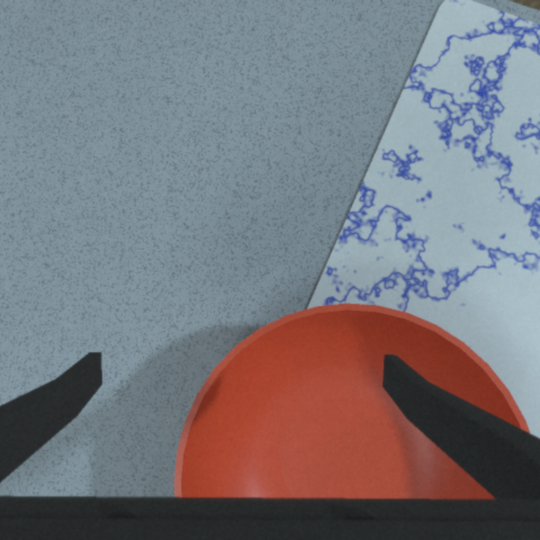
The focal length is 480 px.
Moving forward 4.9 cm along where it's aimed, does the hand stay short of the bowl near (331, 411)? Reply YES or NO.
YES
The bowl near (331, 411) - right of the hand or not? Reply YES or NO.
YES
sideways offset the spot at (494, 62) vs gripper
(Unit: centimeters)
Right: 14.1 cm
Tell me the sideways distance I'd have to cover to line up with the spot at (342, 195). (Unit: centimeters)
Right: 5.5 cm
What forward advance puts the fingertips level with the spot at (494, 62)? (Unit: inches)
5.0 in
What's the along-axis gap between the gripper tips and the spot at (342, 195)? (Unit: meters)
0.114 m
